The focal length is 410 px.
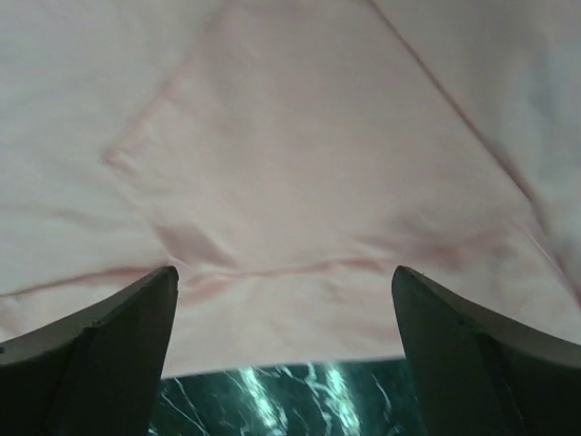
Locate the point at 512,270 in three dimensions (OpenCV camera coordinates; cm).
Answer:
(12.7, 3.0, 23.6)

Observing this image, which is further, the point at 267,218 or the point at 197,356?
the point at 197,356

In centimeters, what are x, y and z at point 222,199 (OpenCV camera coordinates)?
(-4.2, -1.1, 25.7)

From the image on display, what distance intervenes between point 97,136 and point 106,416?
205 millimetres

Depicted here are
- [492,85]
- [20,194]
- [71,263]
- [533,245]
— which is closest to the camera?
[492,85]

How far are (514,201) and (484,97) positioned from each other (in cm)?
5.8

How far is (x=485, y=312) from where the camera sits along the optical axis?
0.10 meters

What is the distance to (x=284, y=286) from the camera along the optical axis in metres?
0.28

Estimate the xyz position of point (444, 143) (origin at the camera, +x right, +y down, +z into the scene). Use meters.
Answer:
(0.078, -0.038, 0.210)

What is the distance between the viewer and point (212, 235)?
10.69 inches

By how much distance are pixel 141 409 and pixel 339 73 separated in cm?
16.9

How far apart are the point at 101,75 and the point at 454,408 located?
238 mm

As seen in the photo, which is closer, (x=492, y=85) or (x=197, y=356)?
(x=492, y=85)

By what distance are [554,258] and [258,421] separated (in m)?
0.28

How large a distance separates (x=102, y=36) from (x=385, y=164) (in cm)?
16.9

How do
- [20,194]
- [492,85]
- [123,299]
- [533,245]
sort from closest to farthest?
[123,299], [492,85], [533,245], [20,194]

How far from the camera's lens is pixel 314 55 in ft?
0.67

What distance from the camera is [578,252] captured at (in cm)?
22.2

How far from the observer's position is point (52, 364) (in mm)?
71

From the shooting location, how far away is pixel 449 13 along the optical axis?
184 mm

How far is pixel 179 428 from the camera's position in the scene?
403 millimetres

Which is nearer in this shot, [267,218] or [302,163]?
[302,163]

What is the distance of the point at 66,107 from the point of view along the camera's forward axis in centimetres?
25.0
